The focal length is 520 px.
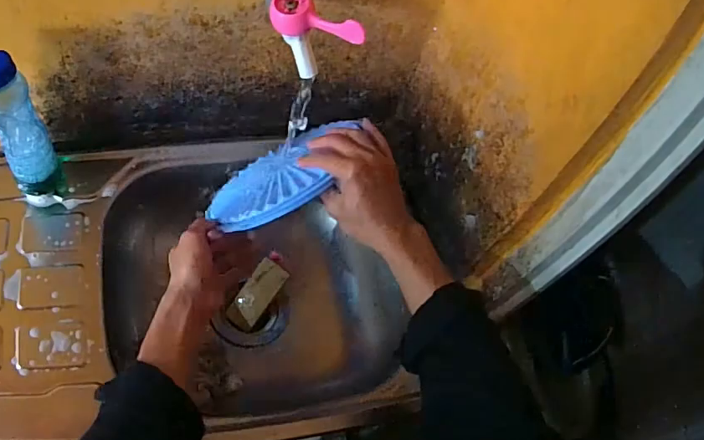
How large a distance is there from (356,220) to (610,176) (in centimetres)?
24.3

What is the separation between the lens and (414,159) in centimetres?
70.3

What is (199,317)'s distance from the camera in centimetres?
46.1

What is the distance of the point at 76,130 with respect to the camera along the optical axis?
571 mm

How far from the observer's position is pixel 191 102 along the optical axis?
59.9cm

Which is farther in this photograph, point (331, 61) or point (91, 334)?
point (331, 61)

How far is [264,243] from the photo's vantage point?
2.418ft

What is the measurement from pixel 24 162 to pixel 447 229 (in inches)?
20.21

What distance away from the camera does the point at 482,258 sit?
1.903 ft

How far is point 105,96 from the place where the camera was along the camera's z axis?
0.546m

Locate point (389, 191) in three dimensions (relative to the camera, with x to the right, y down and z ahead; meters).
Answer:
(0.036, -0.026, 0.485)

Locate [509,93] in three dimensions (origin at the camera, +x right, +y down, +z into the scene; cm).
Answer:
(16.5, -12.2, 49.6)

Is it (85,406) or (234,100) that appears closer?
(85,406)

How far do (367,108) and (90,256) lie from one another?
0.416 meters

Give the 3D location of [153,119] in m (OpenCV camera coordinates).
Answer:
(-0.244, -0.127, 0.602)

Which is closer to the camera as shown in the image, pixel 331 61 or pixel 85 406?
pixel 85 406

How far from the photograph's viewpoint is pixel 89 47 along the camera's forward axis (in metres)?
0.477

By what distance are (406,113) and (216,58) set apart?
276 millimetres

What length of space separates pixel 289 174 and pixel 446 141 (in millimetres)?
219

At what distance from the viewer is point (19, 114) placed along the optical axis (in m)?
0.451

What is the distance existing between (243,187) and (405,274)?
0.207 meters
